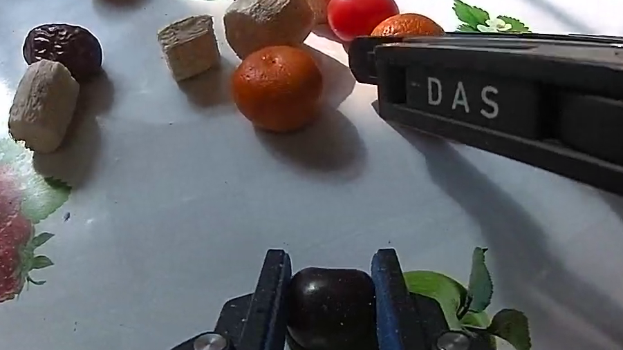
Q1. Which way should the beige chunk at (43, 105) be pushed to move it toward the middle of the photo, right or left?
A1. right

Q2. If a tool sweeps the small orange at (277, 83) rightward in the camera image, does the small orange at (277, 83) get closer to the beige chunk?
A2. no

